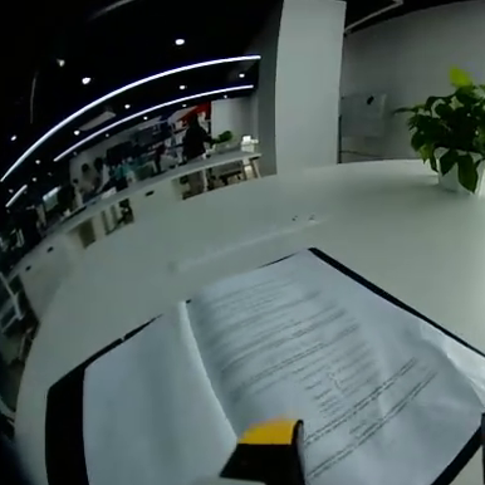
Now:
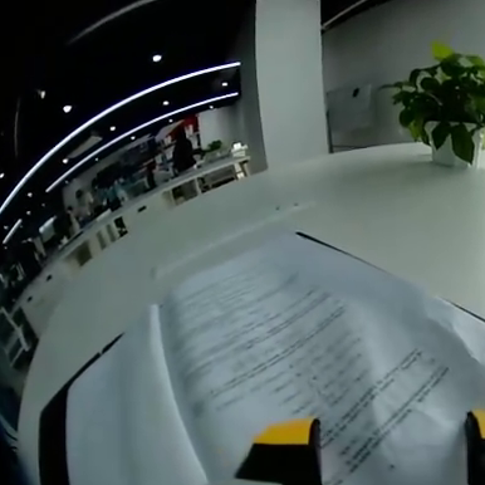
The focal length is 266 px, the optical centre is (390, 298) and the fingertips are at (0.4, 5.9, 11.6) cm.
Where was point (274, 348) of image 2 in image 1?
[299, 348]
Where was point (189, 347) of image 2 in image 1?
[223, 343]
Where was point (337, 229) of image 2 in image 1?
[348, 245]
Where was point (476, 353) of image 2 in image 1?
[458, 366]
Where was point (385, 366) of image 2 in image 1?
[389, 370]
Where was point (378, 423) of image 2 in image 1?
[382, 413]
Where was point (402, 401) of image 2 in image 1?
[401, 397]
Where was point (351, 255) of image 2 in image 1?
[362, 276]
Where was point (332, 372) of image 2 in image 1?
[348, 371]
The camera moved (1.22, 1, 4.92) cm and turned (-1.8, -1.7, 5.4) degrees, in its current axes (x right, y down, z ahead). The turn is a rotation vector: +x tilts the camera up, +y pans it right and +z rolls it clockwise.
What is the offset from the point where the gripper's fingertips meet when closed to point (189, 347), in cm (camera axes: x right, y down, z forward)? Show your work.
Match in image 1: (223, 343)
Lens distortion: too large to triangulate
Depth ~ 15.3 cm
Right of the camera ~ -15.0 cm
Down from the camera ~ 3.7 cm
Offset = (right, down, depth) - fingertips = (-15.0, 3.7, 15.3) - (0.4, 5.9, 11.6) = (-15.4, -2.2, 3.7) cm
Between the fingers? no
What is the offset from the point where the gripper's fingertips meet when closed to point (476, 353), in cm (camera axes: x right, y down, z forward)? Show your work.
Match in image 1: (458, 366)
Lens distortion: small
Corrected for the turn = (458, 366) rotated by (1.8, 1.7, -5.4) degrees = (472, 351)
Disparity in x = 472 - 476 = -4 px, too small to triangulate
Depth ~ 14.6 cm
Right of the camera ~ 5.0 cm
Down from the camera ~ 3.2 cm
Offset = (right, down, depth) - fingertips = (5.0, 3.2, 14.6) - (0.4, 5.9, 11.6) = (4.6, -2.7, 3.0) cm
Between the fingers? no
